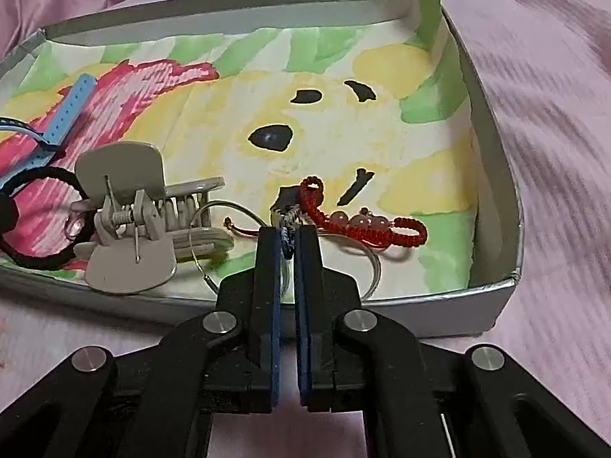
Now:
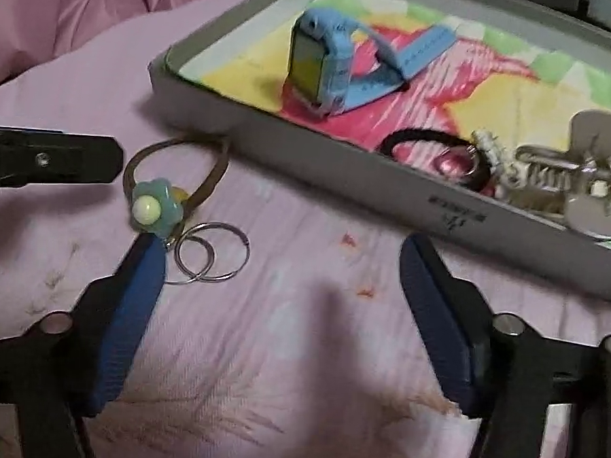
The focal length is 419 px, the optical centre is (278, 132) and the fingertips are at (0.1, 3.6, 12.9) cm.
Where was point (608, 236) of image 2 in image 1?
[138, 288]
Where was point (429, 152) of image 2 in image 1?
[62, 220]
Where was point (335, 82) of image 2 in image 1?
out of view
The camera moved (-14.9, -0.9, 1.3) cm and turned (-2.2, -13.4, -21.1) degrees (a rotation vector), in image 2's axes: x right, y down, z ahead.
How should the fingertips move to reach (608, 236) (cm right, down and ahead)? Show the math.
Same point in image 1: (138, 288)
Lens distortion: too large to triangulate
Depth ≈ 11.3 cm
Right of the camera ≈ 12.0 cm
Down from the camera ≈ 3.8 cm
From the fingertips = (right, down, depth) - fingertips = (12.0, 3.8, 11.3) - (0.1, 3.6, 12.9) = (11.9, 0.2, -1.6) cm
Between the fingers? no
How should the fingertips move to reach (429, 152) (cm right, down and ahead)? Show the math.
Same point in image 1: (62, 220)
Lens distortion: too large to triangulate
Depth ≈ 20.4 cm
Right of the camera ≈ 7.7 cm
Down from the camera ≈ 1.0 cm
From the fingertips = (right, down, depth) - fingertips = (7.7, 1.0, 20.4) - (0.1, 3.6, 12.9) = (7.6, -2.6, 7.5) cm
Between the fingers? no
